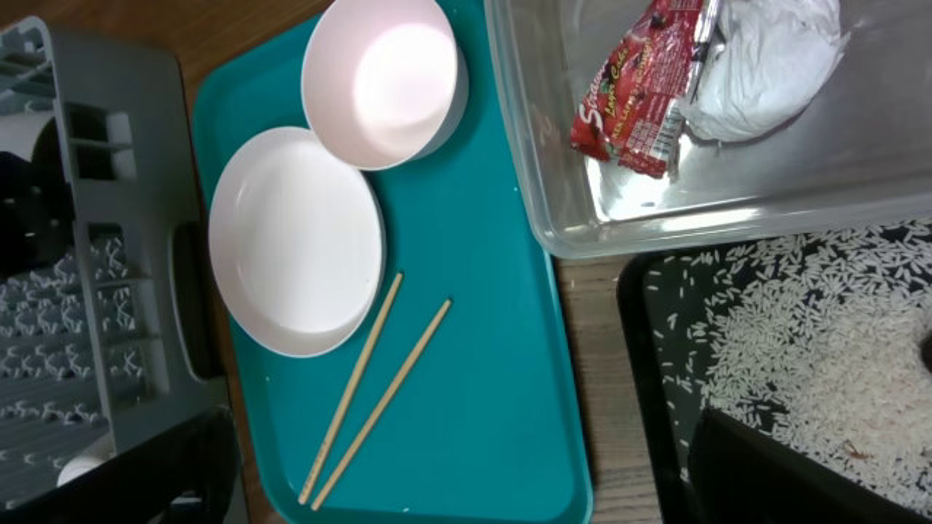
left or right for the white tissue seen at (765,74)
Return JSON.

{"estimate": "right"}

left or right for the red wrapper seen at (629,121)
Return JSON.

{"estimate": "right"}

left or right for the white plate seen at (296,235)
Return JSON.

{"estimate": "left"}

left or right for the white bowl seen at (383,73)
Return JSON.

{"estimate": "left"}

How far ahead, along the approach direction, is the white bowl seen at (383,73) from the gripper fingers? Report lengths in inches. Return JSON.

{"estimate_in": 11.7}

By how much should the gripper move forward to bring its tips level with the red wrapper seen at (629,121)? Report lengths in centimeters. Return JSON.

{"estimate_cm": 20.4}

